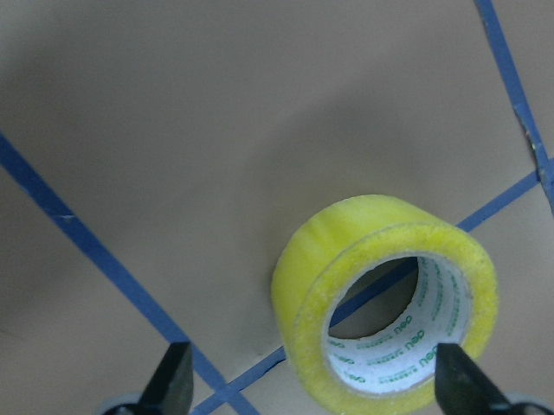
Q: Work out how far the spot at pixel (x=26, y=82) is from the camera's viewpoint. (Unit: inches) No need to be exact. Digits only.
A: 7
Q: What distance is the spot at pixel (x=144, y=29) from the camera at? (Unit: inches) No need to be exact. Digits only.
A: 7
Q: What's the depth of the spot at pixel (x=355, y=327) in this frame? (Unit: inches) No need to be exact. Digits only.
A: 10
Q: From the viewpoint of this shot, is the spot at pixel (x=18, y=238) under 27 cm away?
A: Yep.
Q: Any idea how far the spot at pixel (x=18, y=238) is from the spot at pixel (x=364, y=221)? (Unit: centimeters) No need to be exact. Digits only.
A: 16
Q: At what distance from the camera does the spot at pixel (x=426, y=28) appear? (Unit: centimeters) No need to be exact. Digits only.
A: 20
